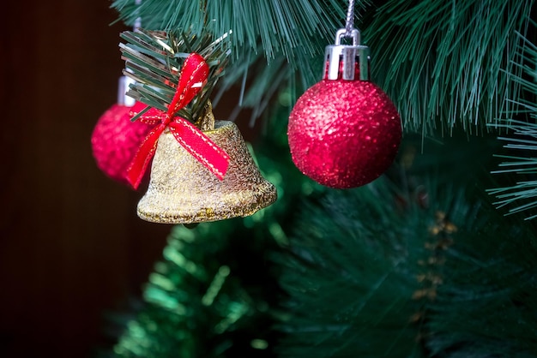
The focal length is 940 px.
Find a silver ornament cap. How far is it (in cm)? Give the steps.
Pixel: (346, 58)
Endpoints: (346, 29), (347, 80)
Size in pixels = sqrt((347 - 346)^2 + (80 - 29)^2) = 51 px
Physical size ≈ 1.8 cm
Depth = focal length * physical size / size in pixels = 940 * 1.8 / 51 = 33.2 cm
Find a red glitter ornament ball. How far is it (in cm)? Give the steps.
Pixel: (344, 133)
Endpoints: (289, 146), (400, 120)
Size in pixels = sqrt((400 - 289)^2 + (146 - 120)^2) = 114 px
Physical size ≈ 3.9 cm
Depth = focal length * physical size / size in pixels = 940 * 3.9 / 114 = 32.2 cm
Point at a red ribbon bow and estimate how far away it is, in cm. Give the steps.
Pixel: (180, 127)
Endpoints: (135, 188), (201, 56)
Size in pixels = sqrt((201 - 135)^2 + (188 - 56)^2) = 148 px
Physical size ≈ 5.7 cm
Depth = focal length * physical size / size in pixels = 940 * 5.7 / 148 = 36.2 cm
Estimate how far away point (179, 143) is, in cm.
37.3
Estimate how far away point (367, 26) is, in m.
0.380
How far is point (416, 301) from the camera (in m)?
0.470
